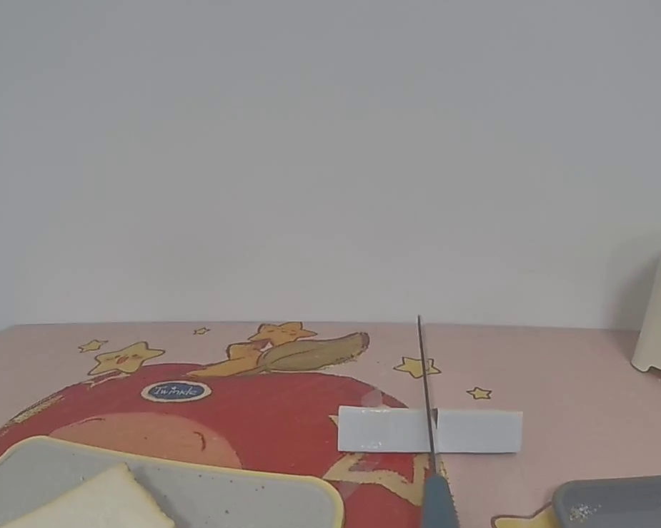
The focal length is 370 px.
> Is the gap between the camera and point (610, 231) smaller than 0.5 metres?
yep
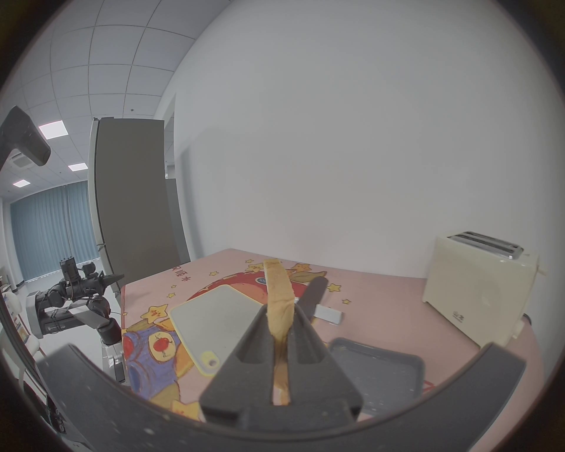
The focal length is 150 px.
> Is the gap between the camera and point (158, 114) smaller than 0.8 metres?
nope
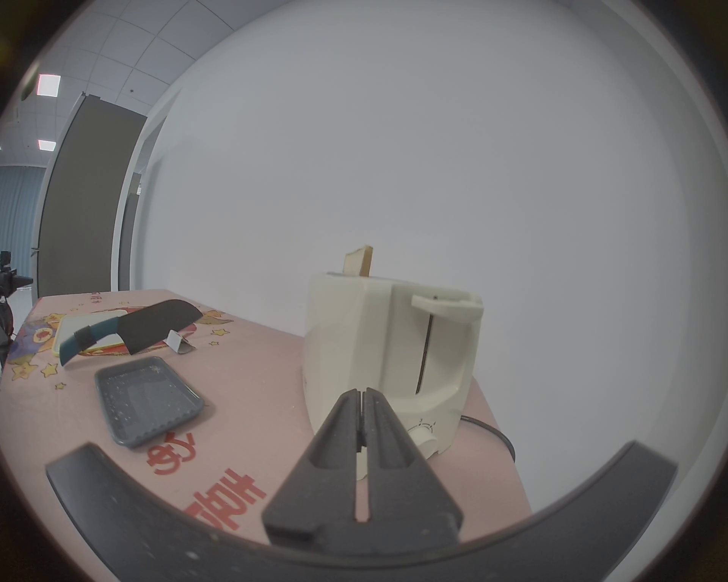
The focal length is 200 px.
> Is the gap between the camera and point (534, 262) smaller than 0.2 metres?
nope
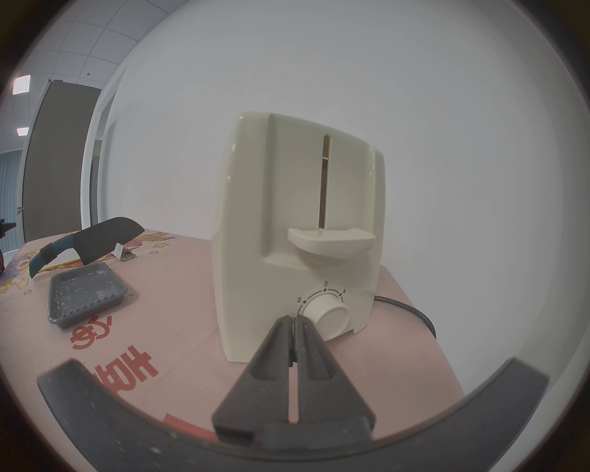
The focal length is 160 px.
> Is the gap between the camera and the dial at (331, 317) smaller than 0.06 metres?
nope
